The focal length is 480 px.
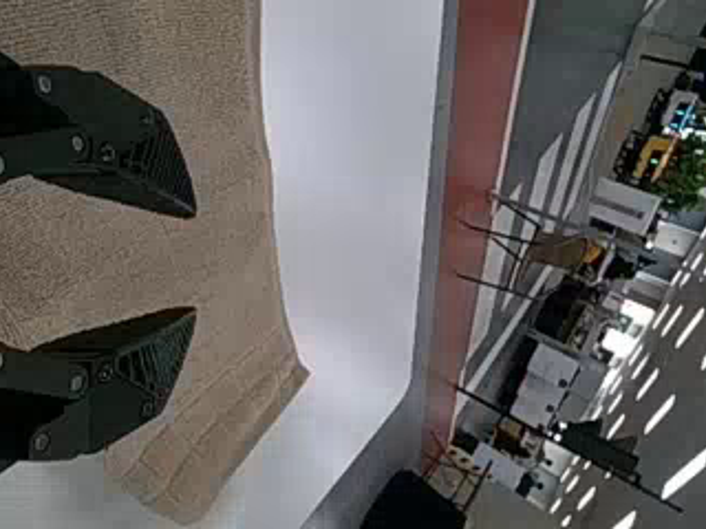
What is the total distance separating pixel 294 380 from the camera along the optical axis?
19.20 inches

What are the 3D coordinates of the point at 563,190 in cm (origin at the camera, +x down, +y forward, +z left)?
(-90.5, 578.0, -257.6)

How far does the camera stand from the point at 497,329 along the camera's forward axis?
596.2 cm

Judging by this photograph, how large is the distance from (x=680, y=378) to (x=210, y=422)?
747.7 cm

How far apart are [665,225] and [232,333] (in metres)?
10.04

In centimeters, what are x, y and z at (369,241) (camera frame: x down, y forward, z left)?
(-2.5, 50.6, -1.8)

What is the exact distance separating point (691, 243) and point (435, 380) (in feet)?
21.71

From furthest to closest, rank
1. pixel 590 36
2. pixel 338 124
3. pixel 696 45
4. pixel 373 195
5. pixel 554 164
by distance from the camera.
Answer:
1. pixel 696 45
2. pixel 554 164
3. pixel 590 36
4. pixel 373 195
5. pixel 338 124

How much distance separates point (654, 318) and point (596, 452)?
449.0cm

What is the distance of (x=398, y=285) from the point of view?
24.17 inches

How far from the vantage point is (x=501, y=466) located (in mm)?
6610

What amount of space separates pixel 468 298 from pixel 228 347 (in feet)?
13.63

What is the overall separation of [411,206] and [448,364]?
4.45 m

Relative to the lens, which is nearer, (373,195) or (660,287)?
(373,195)

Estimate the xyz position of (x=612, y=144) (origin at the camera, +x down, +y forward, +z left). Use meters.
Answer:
(-1.840, 7.193, -3.964)

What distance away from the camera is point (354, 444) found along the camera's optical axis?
729 millimetres

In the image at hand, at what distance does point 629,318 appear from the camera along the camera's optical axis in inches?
316.86

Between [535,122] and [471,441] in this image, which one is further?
[471,441]

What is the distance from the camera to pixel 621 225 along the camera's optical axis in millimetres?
7050

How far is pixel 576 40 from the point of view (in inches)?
149.54

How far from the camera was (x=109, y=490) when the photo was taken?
0.34m

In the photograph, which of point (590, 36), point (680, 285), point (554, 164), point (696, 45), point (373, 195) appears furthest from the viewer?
point (680, 285)

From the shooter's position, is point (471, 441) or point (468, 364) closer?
point (468, 364)
